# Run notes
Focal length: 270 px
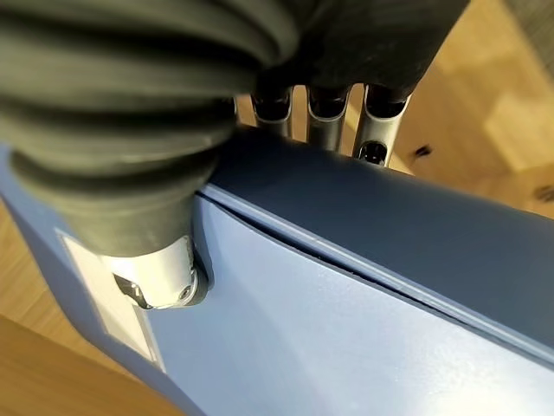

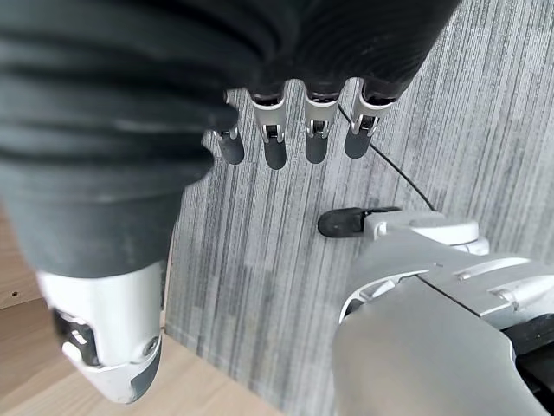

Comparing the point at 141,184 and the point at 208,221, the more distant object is the point at 208,221.
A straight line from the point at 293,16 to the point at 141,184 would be 2in long.
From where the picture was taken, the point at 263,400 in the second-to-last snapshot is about 4in away.
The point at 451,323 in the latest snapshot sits 5in from the camera.
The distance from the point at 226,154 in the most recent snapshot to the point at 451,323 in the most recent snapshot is 6in.
